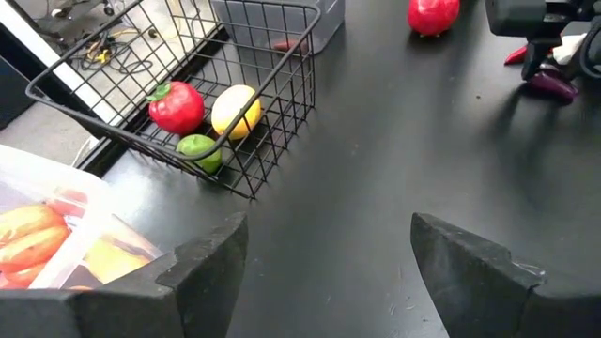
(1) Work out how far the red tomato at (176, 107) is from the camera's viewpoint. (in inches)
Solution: about 15.2 in
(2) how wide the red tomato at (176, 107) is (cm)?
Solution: about 7.0 cm
